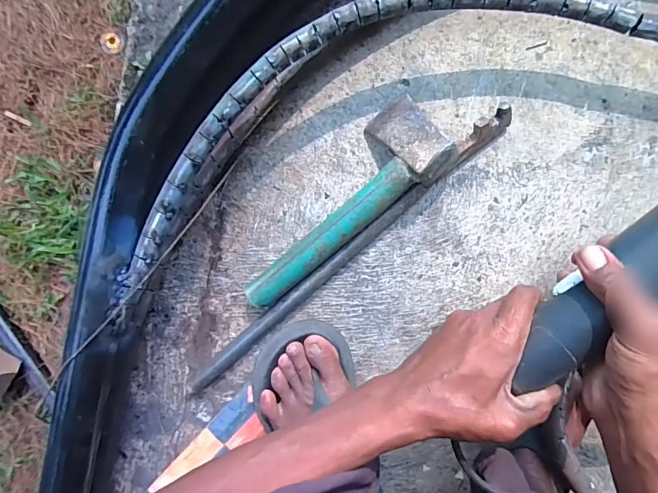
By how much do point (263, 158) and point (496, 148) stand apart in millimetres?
254

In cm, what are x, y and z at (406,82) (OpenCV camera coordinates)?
(8.4, -17.7, 44.4)

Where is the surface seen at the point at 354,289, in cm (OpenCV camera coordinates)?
(2.9, 4.8, 46.5)

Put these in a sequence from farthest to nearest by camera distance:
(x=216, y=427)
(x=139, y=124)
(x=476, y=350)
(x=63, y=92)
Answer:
1. (x=63, y=92)
2. (x=216, y=427)
3. (x=139, y=124)
4. (x=476, y=350)

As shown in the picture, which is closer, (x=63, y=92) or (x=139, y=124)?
(x=139, y=124)

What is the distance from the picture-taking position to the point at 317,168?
18.17 inches

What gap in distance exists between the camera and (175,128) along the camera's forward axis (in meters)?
0.398

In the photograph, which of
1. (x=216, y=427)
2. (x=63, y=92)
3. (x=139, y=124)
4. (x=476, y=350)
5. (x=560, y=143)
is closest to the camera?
(x=476, y=350)

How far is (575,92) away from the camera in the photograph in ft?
1.391

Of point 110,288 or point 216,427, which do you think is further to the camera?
point 216,427

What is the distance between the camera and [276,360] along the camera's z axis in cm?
44.4

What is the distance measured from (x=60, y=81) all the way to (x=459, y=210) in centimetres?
101.0

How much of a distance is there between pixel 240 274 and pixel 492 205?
0.290 metres

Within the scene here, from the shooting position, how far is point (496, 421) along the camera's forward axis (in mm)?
275

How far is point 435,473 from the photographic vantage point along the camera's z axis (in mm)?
471

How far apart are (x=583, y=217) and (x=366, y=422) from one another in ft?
1.062

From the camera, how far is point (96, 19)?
39.11 inches

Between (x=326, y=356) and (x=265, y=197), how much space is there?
187 mm

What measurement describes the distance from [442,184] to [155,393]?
40.9 centimetres

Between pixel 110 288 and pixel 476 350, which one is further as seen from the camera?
pixel 110 288

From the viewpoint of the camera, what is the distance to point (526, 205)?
437mm

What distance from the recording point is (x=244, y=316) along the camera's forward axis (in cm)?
48.3

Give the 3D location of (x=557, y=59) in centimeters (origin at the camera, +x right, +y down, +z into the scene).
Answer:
(24.0, -19.7, 42.4)
